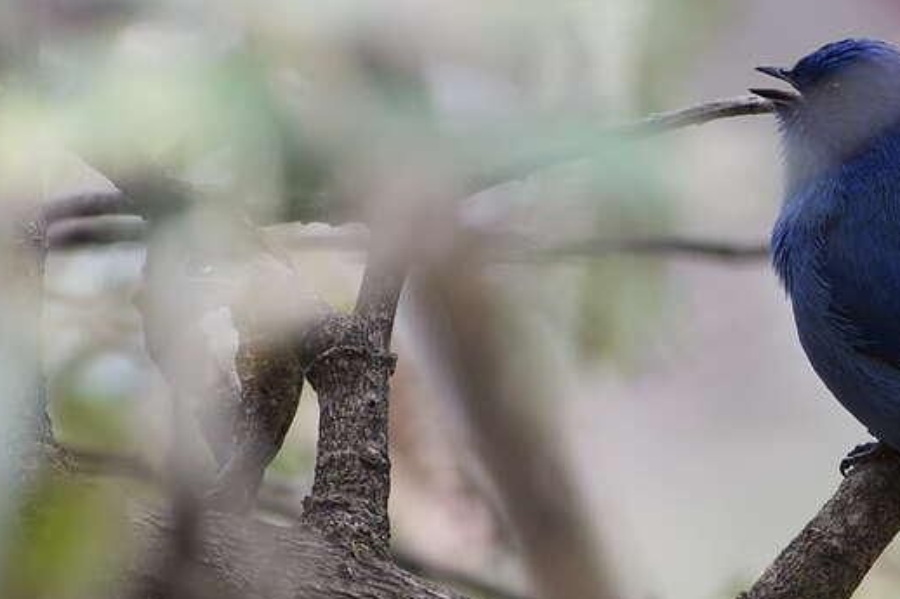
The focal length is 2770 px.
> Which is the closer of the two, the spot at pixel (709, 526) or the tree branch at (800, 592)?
The tree branch at (800, 592)
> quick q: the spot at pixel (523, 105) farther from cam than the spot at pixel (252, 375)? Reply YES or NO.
NO
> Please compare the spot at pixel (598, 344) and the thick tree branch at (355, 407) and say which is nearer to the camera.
The thick tree branch at (355, 407)
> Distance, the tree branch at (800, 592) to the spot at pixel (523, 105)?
22.1 cm
